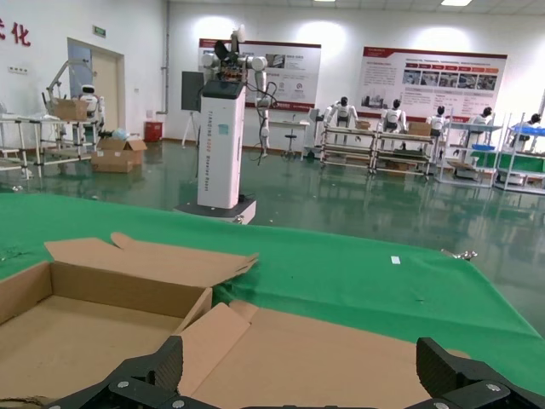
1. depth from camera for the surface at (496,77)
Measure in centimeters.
580.1 centimeters
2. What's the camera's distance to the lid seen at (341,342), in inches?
16.7 inches
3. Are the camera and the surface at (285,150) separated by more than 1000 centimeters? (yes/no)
no
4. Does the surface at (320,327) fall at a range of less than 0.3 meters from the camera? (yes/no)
no
